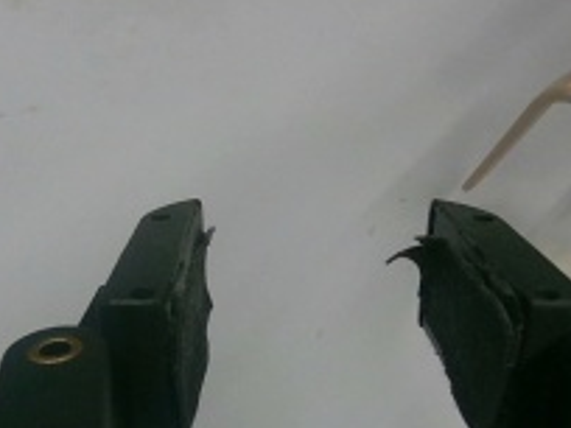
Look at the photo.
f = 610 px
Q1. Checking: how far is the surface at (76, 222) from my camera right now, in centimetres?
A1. 23.3 cm or so.

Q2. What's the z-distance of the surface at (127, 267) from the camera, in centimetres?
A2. It's 9.0 cm away.

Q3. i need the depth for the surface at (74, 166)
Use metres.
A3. About 0.248 m.

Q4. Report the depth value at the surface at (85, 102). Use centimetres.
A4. The camera is 26.8 cm from the surface at (85, 102).

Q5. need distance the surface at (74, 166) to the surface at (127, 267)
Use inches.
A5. Around 6.8 in.

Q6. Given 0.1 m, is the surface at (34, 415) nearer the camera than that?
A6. Yes

